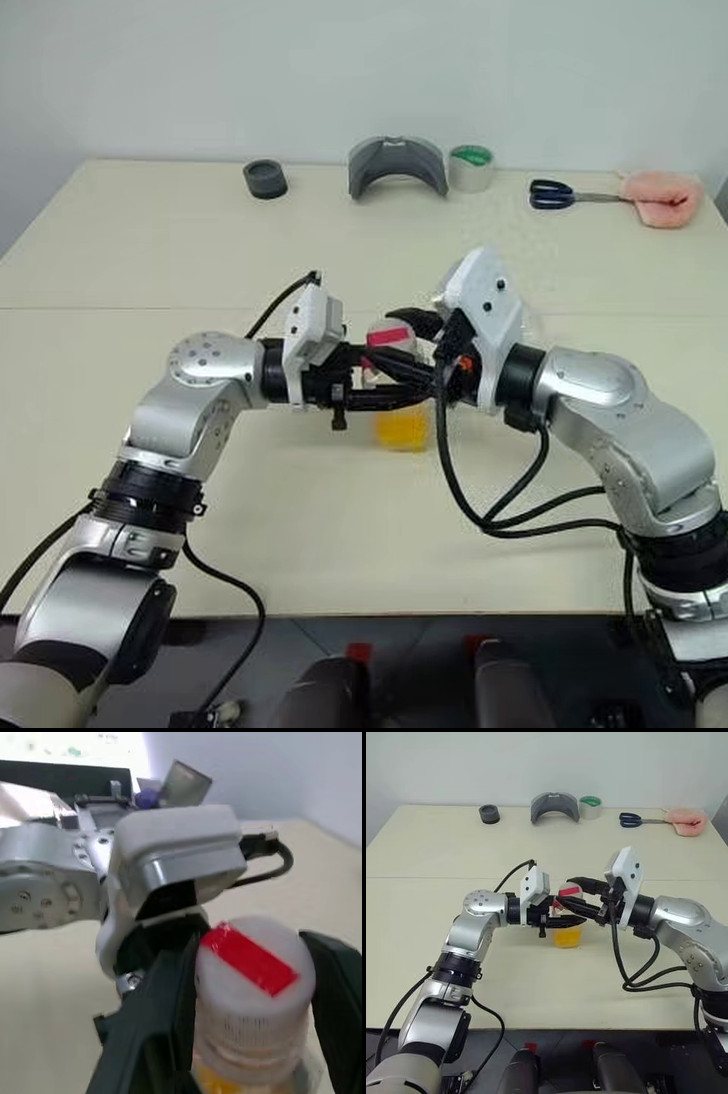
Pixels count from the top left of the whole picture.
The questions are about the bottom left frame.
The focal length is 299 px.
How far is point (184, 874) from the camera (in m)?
0.098
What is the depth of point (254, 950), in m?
0.088
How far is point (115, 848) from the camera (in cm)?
10.6
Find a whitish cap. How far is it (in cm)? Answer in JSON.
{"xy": [255, 962], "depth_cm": 8.5}
